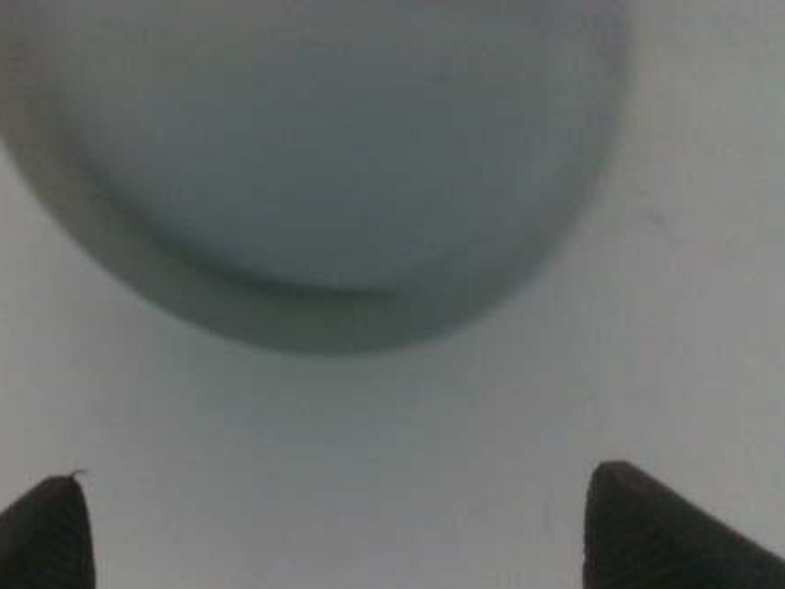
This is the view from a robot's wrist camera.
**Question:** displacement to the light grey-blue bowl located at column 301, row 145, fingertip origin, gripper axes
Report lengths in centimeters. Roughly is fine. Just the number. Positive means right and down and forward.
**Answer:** (-1, -4, 14)

